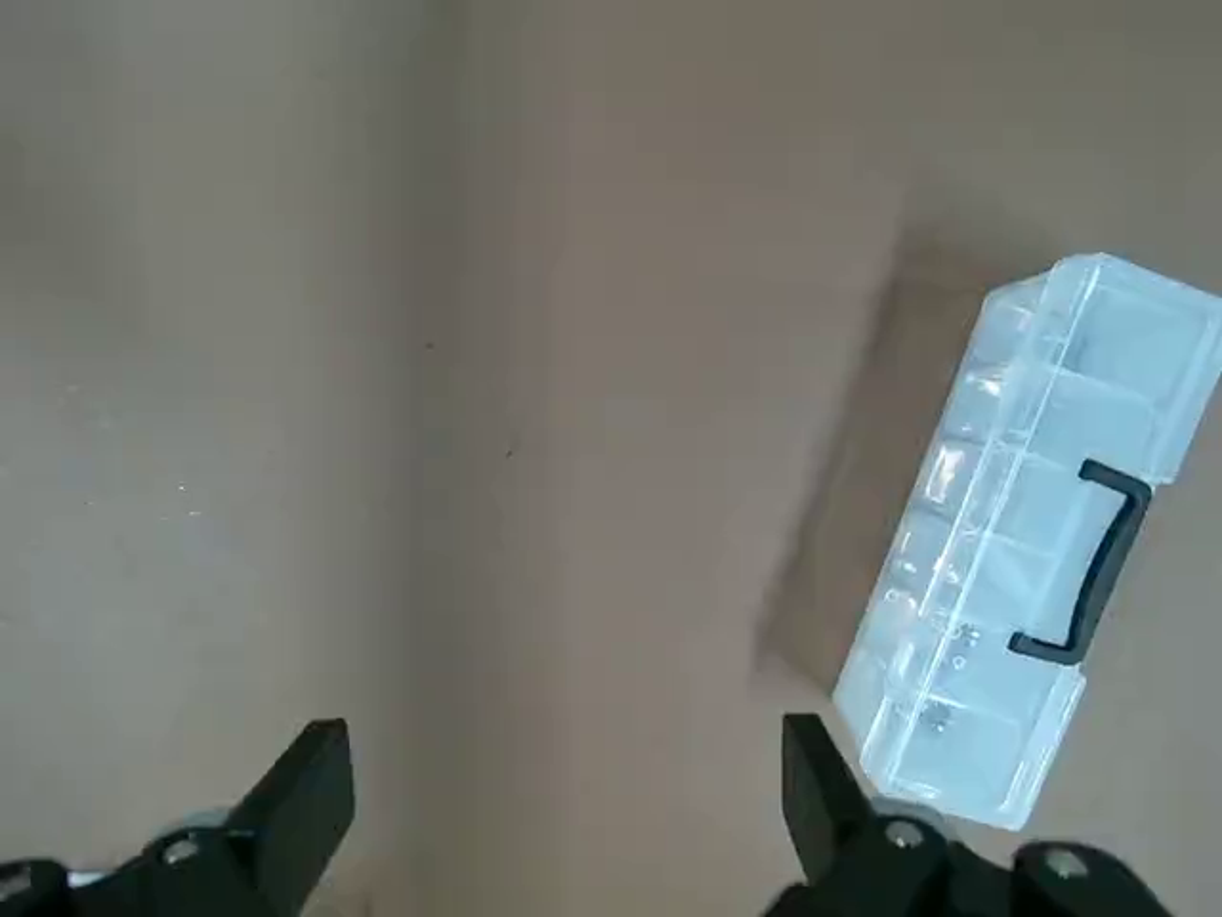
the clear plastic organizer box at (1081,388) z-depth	481 millimeters
